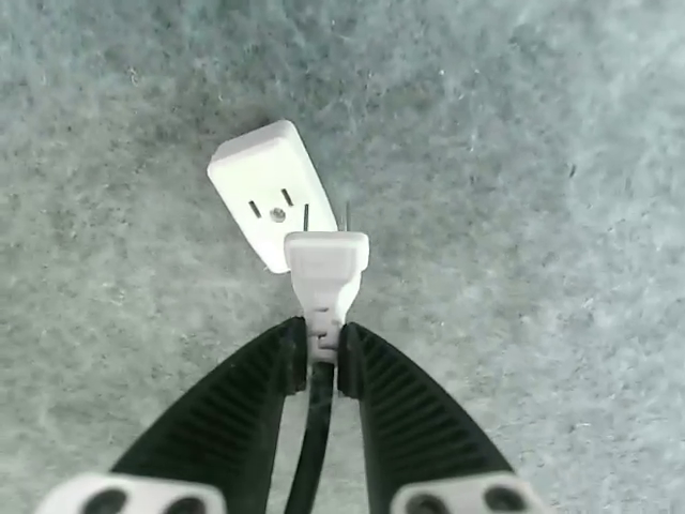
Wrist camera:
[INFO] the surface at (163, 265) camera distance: 0.195 m
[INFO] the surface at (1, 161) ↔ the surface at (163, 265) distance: 0.067 m
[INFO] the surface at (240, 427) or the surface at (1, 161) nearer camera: the surface at (240, 427)
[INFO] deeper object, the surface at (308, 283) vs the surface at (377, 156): the surface at (377, 156)
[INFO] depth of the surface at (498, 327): 0.205 m
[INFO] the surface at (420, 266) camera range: 0.193 m
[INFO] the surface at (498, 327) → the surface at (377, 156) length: 0.090 m
